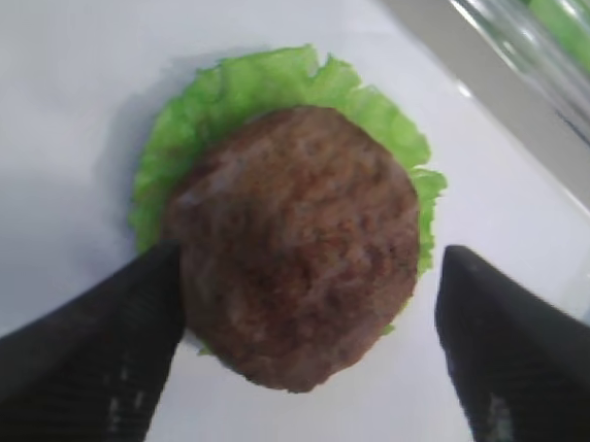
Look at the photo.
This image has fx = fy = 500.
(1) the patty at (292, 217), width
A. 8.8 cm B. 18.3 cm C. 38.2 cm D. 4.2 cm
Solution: A. 8.8 cm
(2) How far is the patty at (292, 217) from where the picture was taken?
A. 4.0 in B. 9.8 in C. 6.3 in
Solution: C. 6.3 in
